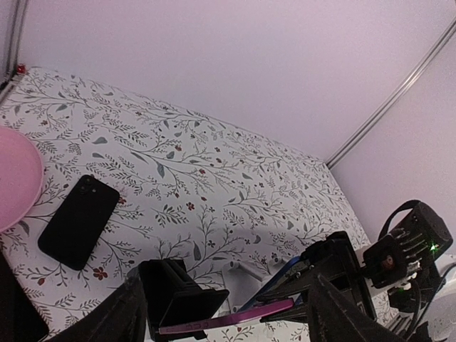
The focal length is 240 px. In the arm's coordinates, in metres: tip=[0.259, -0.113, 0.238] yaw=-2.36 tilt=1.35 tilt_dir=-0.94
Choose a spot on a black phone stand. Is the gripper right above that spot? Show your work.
Black phone stand: at (178, 301)
Spot straight below the gripper: (119, 337)
Offset right in the picture ≈ 0.035 m
Offset up in the picture ≈ 0.038 m
Picture right, in the arm's axes = (cos(yaw), sin(yaw)) = (cos(-2.36), sin(-2.36)) = (-0.710, -0.704)
Picture up, in the arm's axes = (-sin(yaw), cos(yaw)) = (0.704, -0.710)
Move = offset right · picture right + offset up · picture up = 0.035 · (-0.710, -0.704) + 0.038 · (0.704, -0.710) = (0.002, -0.052) m
Goal = tip + move = (0.259, -0.113) + (0.002, -0.052) = (0.261, -0.165) m
Length of the move = √(0.002² + (-0.052)²) = 0.052 m
Lined up (within 0.02 m)? 0.052 ≥ 0.02, so no
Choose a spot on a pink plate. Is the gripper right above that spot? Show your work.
Pink plate: at (21, 163)
Spot straight below the gripper: (119, 337)
Offset right in the picture ≈ -0.216 m
Offset up in the picture ≈ 0.175 m
Picture right, in the arm's axes = (cos(yaw), sin(yaw)) = (cos(-2.36), sin(-2.36)) = (-0.710, -0.704)
Picture up, in the arm's axes = (-sin(yaw), cos(yaw)) = (0.704, -0.710)
Move = offset right · picture right + offset up · picture up = -0.216 · (-0.710, -0.704) + 0.175 · (0.704, -0.710) = (0.277, 0.028) m
Goal = tip + move = (0.259, -0.113) + (0.277, 0.028) = (0.536, -0.085) m
Length of the move = √(0.277² + 0.028²) = 0.278 m
Lined up (within 0.02 m)? 0.278 ≥ 0.02, so no
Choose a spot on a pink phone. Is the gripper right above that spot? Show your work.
Pink phone: at (257, 313)
Spot straight below the gripper: (119, 337)
Offset right in the picture ≈ 0.057 m
Offset up in the picture ≈ 0.009 m
Picture right, in the arm's axes = (cos(yaw), sin(yaw)) = (cos(-2.36), sin(-2.36)) = (-0.710, -0.704)
Picture up, in the arm's axes = (-sin(yaw), cos(yaw)) = (0.704, -0.710)
Move = offset right · picture right + offset up · picture up = 0.057 · (-0.710, -0.704) + 0.009 · (0.704, -0.710) = (-0.034, -0.047) m
Goal = tip + move = (0.259, -0.113) + (-0.034, -0.047) = (0.225, -0.160) m
Length of the move = √((-0.034)² + (-0.047)²) = 0.058 m
Lined up (within 0.02 m)? 0.058 ≥ 0.02, so no
